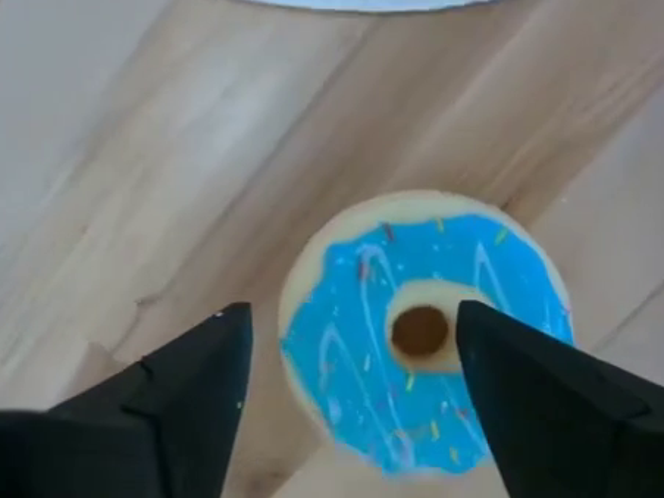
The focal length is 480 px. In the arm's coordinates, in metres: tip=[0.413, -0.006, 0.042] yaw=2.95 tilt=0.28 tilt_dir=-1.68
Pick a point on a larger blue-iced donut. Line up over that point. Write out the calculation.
Larger blue-iced donut: pixel (422, 341)
Where the gripper would land: (355, 311)
Gap right in the image ~ 0.018 m
Gap up in the image ~ -0.010 m
Image right, in the arm's axes = (cos(yaw), sin(yaw)) = (cos(2.95), sin(2.95)) = (-0.982, 0.190)
Image up, in the arm's axes = (-sin(yaw), cos(yaw)) = (-0.190, -0.982)
Move = gap right * image right + gap up * image up = 0.018 * (-0.982, 0.190) + (-0.010) * (-0.190, -0.982) = (-0.016, 0.013) m
Goal = tip + move = (0.413, -0.006) + (-0.016, 0.013) = (0.397, 0.007) m
Length of the move = sqrt((-0.016)**2 + 0.013**2) = 0.021 m
Lined up before moving (within 0.02 m)? 0.021 >= 0.02, so no
